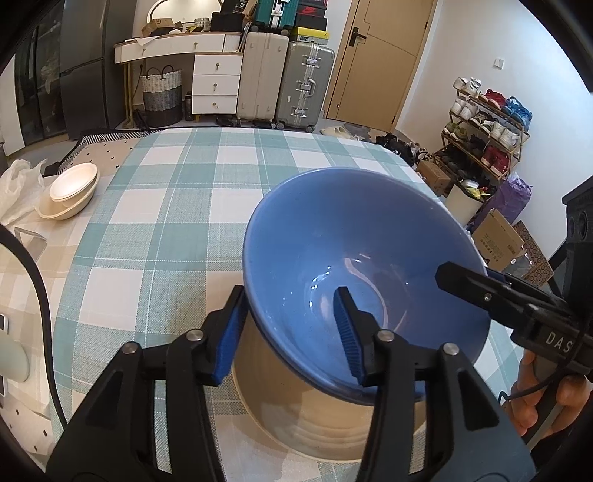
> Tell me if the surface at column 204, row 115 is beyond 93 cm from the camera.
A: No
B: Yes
B
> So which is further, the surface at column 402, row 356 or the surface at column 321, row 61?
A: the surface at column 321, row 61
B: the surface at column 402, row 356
A
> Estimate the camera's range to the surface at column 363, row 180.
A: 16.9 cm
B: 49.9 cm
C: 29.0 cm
A
